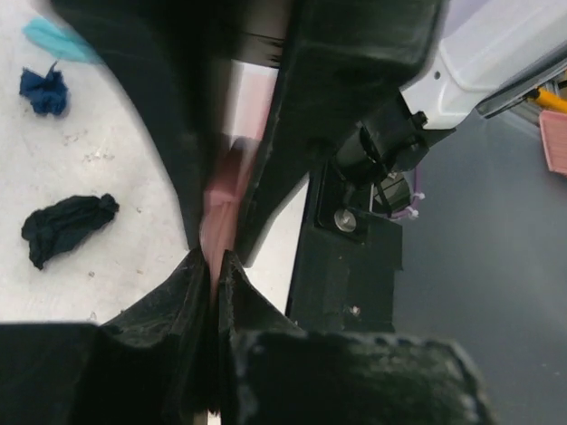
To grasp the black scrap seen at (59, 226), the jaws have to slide left.
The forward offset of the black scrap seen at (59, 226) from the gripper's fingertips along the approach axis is 12.8 centimetres.
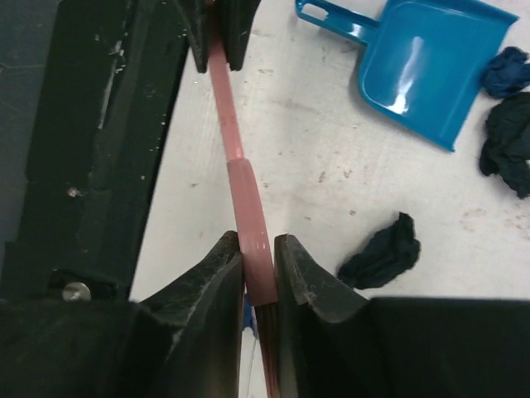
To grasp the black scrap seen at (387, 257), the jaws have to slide right.
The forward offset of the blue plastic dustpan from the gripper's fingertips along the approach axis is 23.7 centimetres.
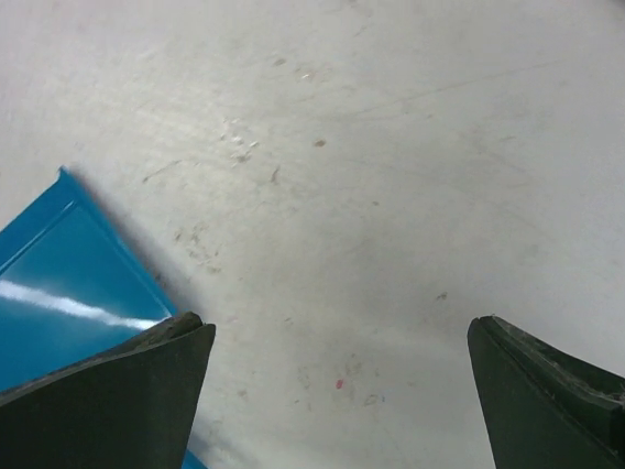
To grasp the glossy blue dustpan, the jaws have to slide left.
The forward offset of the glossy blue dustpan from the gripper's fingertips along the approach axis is 6.3 centimetres.
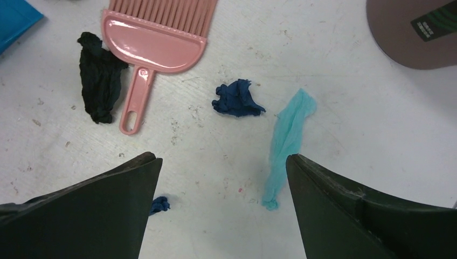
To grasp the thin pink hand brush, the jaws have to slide left.
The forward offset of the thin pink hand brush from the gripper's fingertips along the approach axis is 18.3 centimetres.
